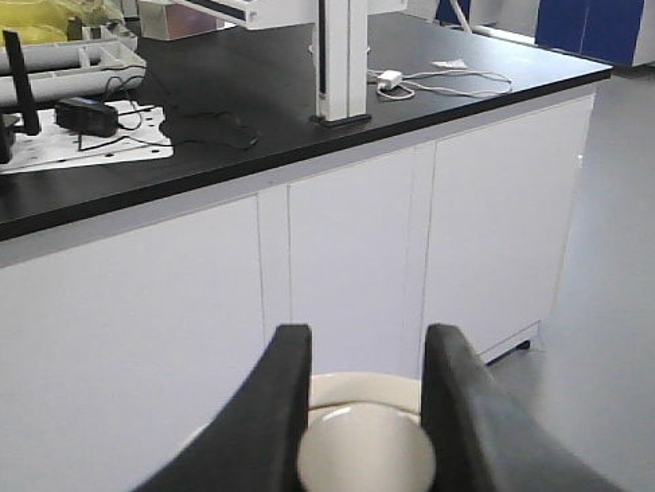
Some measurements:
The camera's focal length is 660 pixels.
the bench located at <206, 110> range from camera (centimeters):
123
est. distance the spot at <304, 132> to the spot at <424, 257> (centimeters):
42
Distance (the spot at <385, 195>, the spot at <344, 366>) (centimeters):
38
